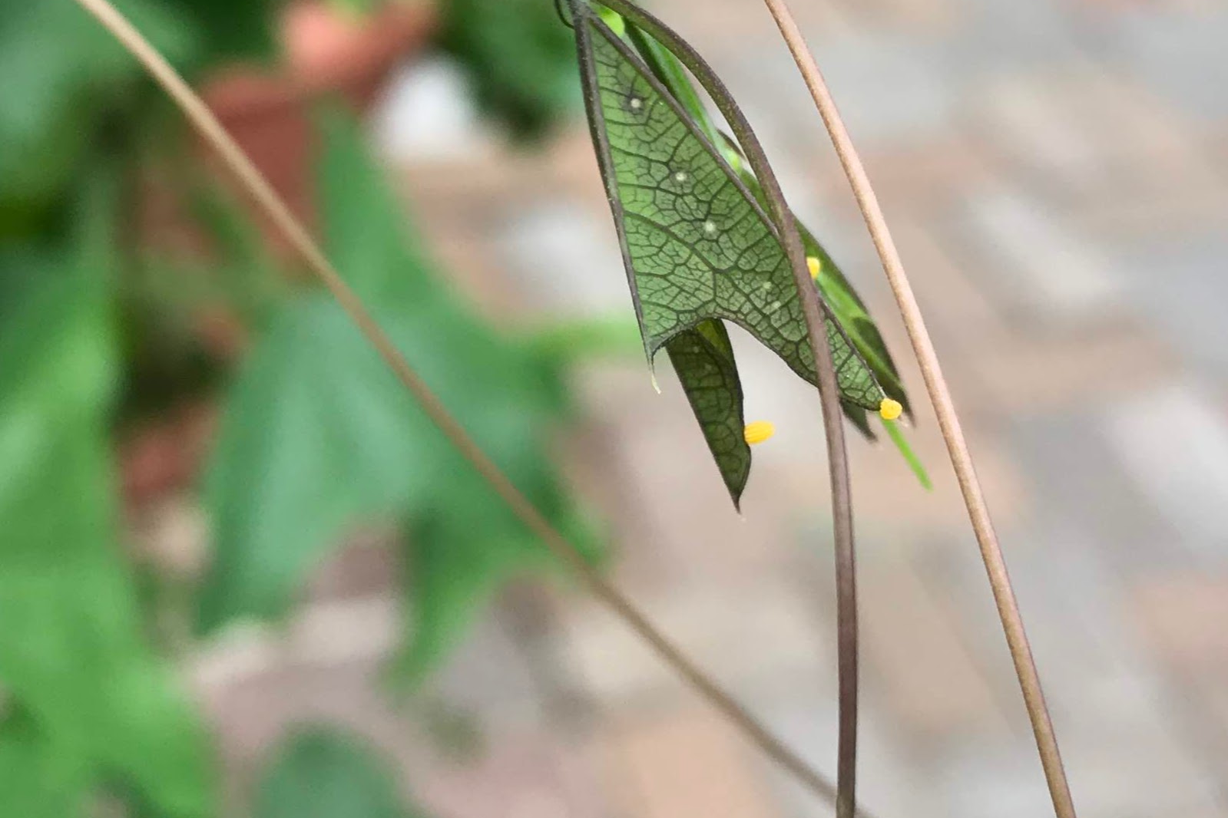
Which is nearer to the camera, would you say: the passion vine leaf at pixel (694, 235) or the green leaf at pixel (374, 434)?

passion vine leaf

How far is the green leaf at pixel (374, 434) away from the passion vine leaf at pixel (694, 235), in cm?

21.6

